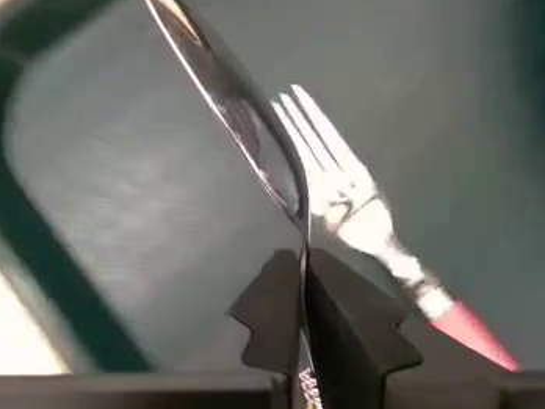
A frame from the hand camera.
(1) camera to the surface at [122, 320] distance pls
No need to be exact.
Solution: approximately 8 inches
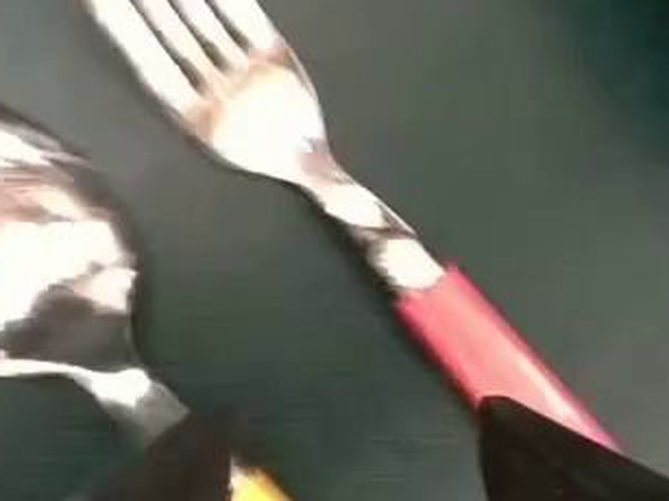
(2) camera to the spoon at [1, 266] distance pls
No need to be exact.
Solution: approximately 5 inches
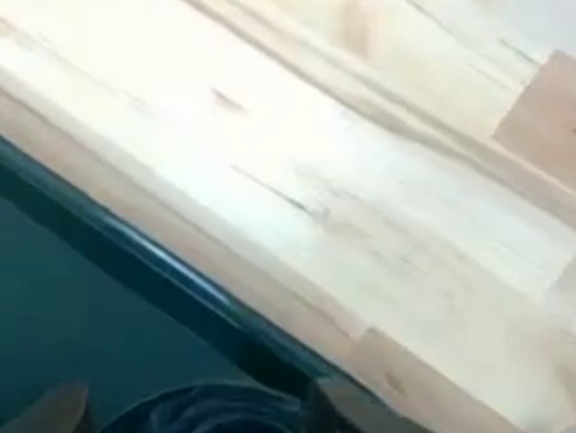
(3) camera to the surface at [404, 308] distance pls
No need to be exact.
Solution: approximately 12 inches
